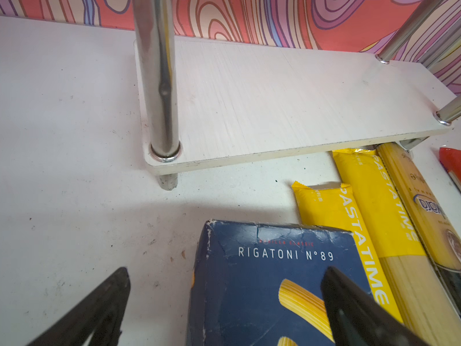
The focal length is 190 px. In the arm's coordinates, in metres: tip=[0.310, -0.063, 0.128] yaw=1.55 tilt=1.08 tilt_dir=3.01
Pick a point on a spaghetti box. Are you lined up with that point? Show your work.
Spaghetti box: at (260, 265)
Going straight down, the gripper lands at: (208, 290)
Offset right in the image ≈ 0.041 m
Offset up in the image ≈ 0.016 m
Image right, in the arm's axes = (cos(yaw), sin(yaw)) = (cos(1.55), sin(1.55)) = (0.021, 1.000)
Image up, in the arm's axes = (-sin(yaw), cos(yaw)) = (-1.000, 0.021)
Move = offset right * image right + offset up * image up = 0.041 * (0.021, 1.000) + 0.016 * (-1.000, 0.021) = (-0.015, 0.041) m
Goal = tip + move = (0.310, -0.063) + (-0.015, 0.041) = (0.295, -0.022) m
Length of the move = sqrt((-0.015)^2 + 0.041^2) = 0.044 m
Lined up (within 0.02 m)? 0.044 >= 0.02, so no
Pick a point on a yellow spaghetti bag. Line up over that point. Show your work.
Yellow spaghetti bag: at (327, 207)
Going straight down, the gripper lands at: (208, 290)
Offset right in the image ≈ 0.151 m
Offset up in the image ≈ 0.086 m
Image right, in the arm's axes = (cos(yaw), sin(yaw)) = (cos(1.55), sin(1.55)) = (0.021, 1.000)
Image up, in the arm's axes = (-sin(yaw), cos(yaw)) = (-1.000, 0.021)
Move = offset right * image right + offset up * image up = 0.151 * (0.021, 1.000) + 0.086 * (-1.000, 0.021) = (-0.083, 0.153) m
Goal = tip + move = (0.310, -0.063) + (-0.083, 0.153) = (0.227, 0.090) m
Length of the move = sqrt((-0.083)^2 + 0.153^2) = 0.174 m
Lined up before moving (within 0.02 m)? 0.174 >= 0.02, so no
